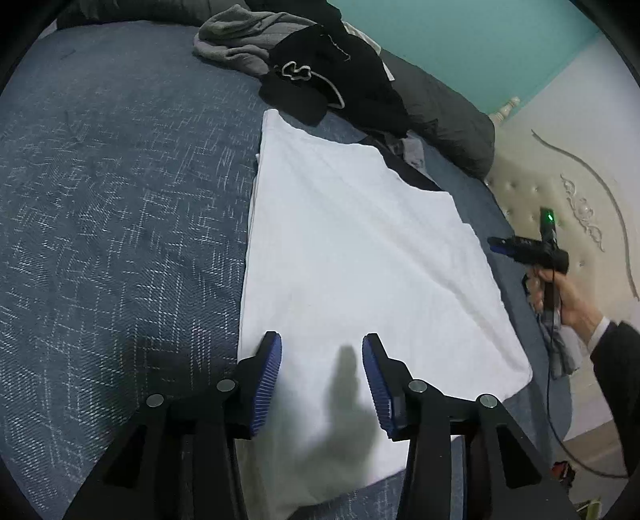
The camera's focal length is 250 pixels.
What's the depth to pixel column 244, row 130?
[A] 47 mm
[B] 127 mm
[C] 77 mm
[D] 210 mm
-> D
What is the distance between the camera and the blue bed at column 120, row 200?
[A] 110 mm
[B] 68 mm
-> A
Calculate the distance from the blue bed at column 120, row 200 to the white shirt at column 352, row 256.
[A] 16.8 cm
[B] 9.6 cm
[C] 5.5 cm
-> A
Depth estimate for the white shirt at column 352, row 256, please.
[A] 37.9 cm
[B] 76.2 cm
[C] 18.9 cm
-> C
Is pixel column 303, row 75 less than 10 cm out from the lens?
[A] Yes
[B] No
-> B
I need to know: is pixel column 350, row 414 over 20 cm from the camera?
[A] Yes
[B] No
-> B
